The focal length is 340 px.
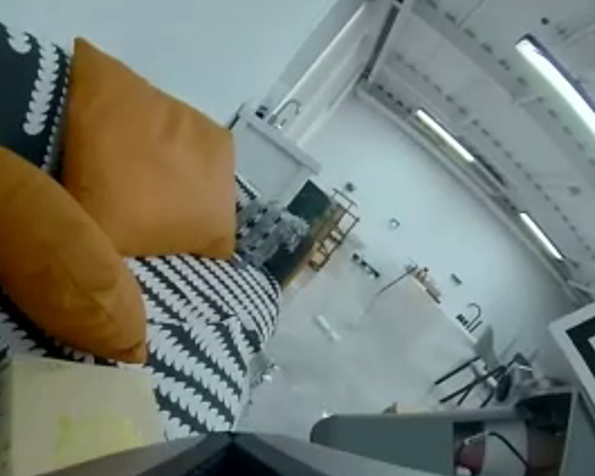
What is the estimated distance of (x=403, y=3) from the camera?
3.046 meters

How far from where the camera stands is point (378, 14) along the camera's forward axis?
3.310 meters

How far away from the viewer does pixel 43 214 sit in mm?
313

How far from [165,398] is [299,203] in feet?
10.055

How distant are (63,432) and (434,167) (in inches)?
218.08

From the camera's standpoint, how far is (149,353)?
43.7cm

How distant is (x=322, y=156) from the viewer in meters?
5.138

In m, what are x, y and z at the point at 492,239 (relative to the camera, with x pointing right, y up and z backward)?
(3.055, 0.020, -5.163)

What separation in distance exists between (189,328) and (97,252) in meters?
0.243

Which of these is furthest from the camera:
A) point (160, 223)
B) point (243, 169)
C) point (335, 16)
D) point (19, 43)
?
point (335, 16)

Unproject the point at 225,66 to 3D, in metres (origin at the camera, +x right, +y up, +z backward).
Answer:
(-0.241, 0.632, -1.163)

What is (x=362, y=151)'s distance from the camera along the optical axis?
511.8 centimetres

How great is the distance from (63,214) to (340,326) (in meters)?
2.418

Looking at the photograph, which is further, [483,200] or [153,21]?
[483,200]

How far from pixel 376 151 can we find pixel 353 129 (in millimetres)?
468

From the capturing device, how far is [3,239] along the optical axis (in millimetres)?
289

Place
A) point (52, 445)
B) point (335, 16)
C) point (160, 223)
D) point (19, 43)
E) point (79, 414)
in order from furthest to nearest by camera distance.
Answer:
point (335, 16) → point (160, 223) → point (19, 43) → point (79, 414) → point (52, 445)

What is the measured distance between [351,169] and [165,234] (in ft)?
15.609

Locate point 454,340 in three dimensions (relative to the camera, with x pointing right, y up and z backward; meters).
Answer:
(1.517, -0.936, -3.109)

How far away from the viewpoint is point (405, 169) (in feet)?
16.857

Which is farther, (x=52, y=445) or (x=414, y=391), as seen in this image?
(x=414, y=391)

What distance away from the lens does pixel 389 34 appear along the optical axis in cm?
380.9

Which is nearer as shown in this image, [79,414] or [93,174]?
[79,414]
